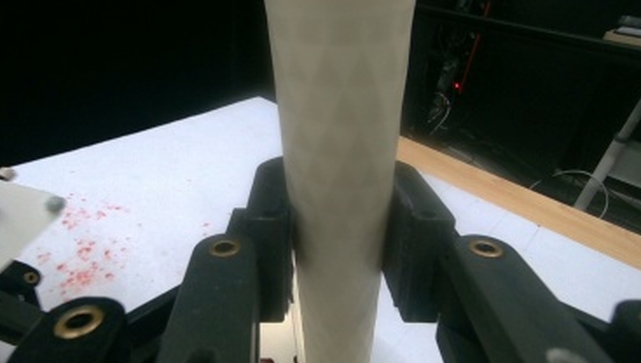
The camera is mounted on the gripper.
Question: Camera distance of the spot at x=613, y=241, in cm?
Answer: 38.8 centimeters

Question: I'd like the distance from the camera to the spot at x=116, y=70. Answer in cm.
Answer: 100.2 centimeters

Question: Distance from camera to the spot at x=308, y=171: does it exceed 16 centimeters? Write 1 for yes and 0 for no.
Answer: 0

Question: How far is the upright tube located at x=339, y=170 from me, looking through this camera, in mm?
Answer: 75 millimeters

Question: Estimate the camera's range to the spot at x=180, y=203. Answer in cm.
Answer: 33.5 centimeters

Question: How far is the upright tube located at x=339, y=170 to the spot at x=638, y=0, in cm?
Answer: 179.1 centimeters

